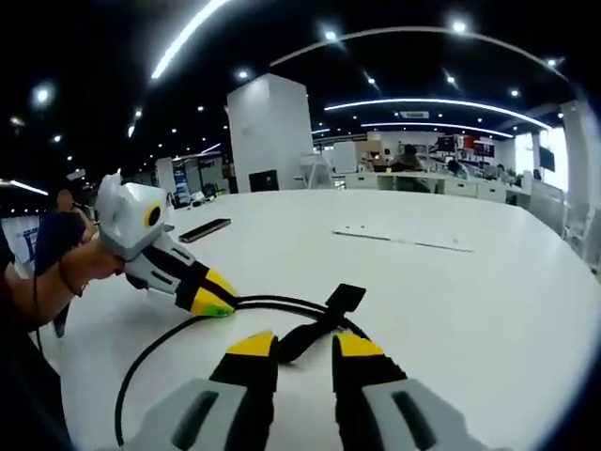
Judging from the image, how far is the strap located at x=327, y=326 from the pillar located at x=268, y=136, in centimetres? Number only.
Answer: 288.0
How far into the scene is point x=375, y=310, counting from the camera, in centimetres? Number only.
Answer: 18.9
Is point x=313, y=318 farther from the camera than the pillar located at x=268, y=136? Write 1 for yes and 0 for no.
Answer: 0
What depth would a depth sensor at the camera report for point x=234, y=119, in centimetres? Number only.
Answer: 275.4
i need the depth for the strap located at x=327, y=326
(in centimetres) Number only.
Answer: 17.5
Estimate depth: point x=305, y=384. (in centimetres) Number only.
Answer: 12.1
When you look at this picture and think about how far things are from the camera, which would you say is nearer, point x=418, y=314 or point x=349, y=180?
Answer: point x=418, y=314
